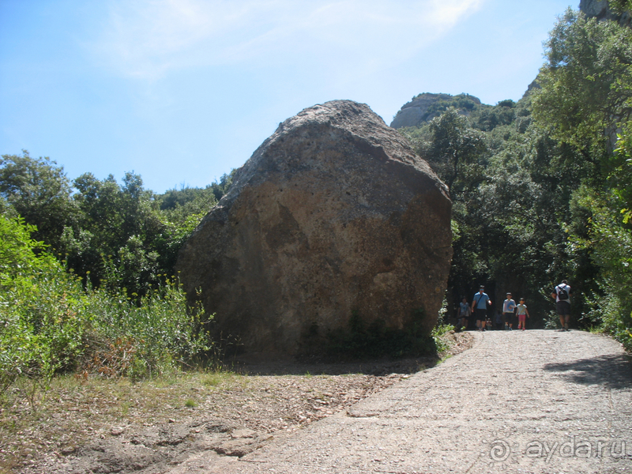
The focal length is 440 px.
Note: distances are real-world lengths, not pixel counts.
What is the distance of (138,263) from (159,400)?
8.07 metres

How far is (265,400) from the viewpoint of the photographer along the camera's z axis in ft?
16.8

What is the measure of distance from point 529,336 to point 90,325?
936 centimetres

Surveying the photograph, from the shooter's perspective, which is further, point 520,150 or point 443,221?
point 520,150

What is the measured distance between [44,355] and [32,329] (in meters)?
0.39

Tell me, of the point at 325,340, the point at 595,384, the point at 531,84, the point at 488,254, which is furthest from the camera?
the point at 531,84

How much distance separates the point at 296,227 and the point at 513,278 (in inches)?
746

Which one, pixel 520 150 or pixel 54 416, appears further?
pixel 520 150

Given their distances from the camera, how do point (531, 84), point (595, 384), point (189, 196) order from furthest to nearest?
point (531, 84) > point (189, 196) > point (595, 384)

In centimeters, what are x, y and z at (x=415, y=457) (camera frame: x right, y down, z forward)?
(77, 170, 340)

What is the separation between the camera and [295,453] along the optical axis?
3760 mm

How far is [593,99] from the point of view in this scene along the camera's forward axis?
35.2ft

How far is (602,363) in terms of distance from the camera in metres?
6.39

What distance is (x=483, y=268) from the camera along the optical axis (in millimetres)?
24828

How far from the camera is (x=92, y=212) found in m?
15.0

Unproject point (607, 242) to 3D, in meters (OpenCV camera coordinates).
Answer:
(4.48, 0.08, 6.80)

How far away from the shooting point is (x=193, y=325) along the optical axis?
7691 millimetres

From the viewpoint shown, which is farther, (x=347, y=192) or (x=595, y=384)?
(x=347, y=192)

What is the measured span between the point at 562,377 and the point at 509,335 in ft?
19.0

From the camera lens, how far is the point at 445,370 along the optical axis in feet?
21.7

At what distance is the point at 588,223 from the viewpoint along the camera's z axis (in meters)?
15.2

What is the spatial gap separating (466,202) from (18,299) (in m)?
22.5

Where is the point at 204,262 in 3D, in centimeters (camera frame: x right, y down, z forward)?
(-214, 49, 847)
